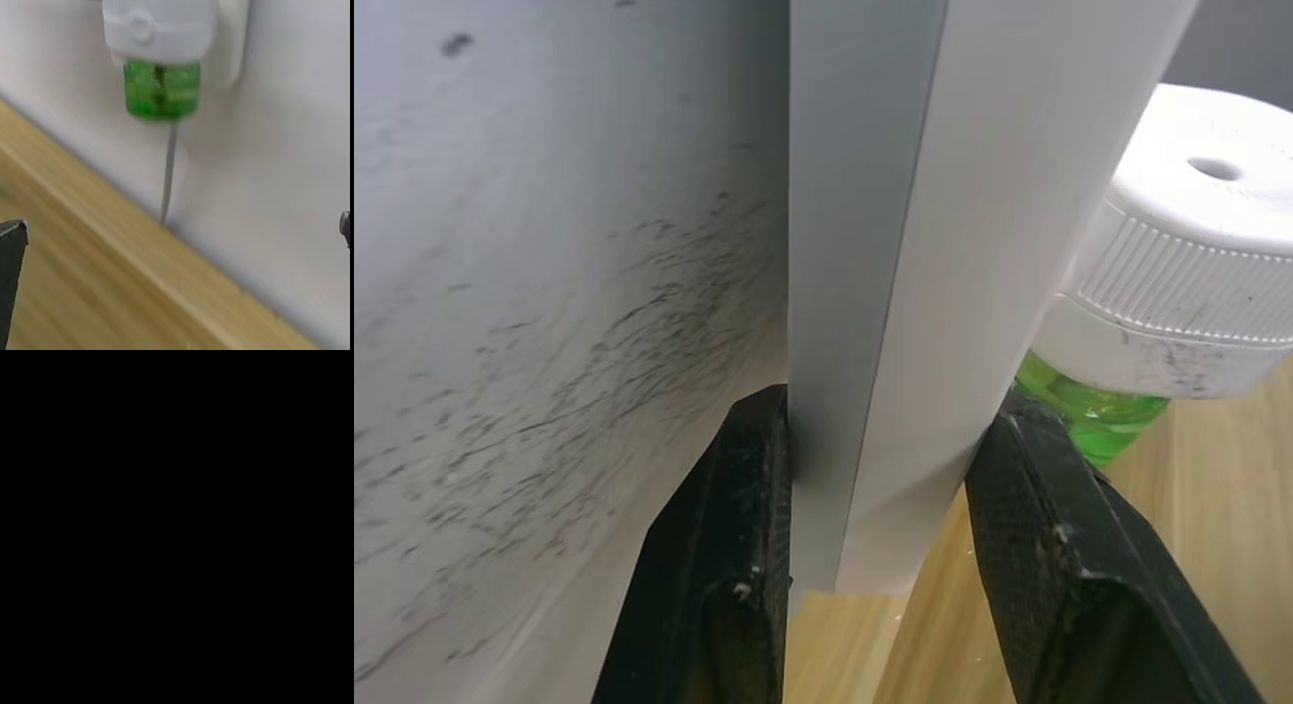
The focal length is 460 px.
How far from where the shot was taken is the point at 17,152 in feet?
1.82

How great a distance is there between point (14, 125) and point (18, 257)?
54.0cm

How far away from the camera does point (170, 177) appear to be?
44.1 centimetres

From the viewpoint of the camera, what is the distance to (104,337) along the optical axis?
15.20 inches

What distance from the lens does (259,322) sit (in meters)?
0.41

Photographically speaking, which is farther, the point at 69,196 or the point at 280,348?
the point at 69,196

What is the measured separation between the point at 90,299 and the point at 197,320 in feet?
0.33

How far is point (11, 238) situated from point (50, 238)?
0.39 meters

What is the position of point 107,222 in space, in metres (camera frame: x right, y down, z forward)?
(-0.071, 0.050, 0.481)

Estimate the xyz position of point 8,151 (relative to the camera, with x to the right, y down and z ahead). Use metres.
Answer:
(-0.206, -0.029, 0.554)

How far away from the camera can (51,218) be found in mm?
478

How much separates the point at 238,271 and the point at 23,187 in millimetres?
255

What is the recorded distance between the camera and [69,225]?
1.549 ft

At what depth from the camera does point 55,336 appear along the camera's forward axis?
0.38 meters

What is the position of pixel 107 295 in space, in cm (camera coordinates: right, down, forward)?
(-6.2, 11.2, 41.7)

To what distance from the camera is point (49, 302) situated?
1.336 ft

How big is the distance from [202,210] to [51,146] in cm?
23.3

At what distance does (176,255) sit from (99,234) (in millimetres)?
82

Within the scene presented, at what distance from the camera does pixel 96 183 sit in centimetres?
52.3
